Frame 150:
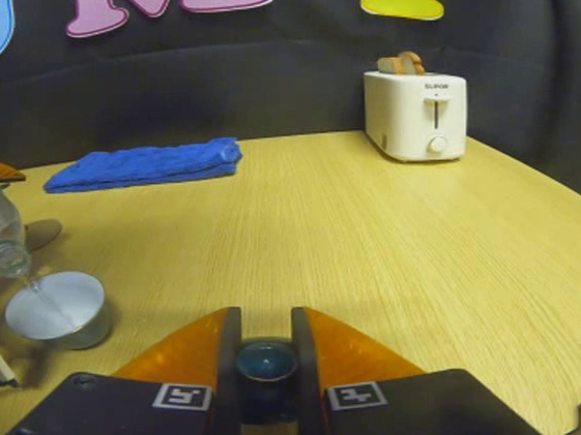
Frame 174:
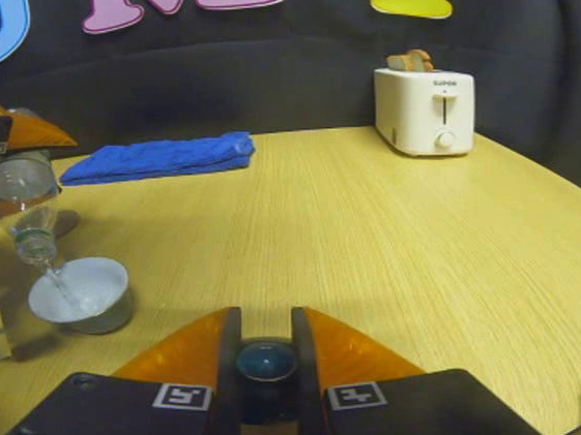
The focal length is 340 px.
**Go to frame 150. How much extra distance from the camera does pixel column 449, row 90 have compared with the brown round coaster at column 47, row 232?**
About 6.8 centimeters

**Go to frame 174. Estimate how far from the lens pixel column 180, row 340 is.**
About 11.0 centimeters

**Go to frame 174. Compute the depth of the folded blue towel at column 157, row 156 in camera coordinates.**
About 57.4 centimeters

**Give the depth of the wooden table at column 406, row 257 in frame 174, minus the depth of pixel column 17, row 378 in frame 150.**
14.1 centimeters

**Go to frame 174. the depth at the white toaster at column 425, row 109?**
About 48.0 centimeters

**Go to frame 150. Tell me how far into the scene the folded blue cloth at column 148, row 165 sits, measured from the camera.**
About 55.2 centimeters

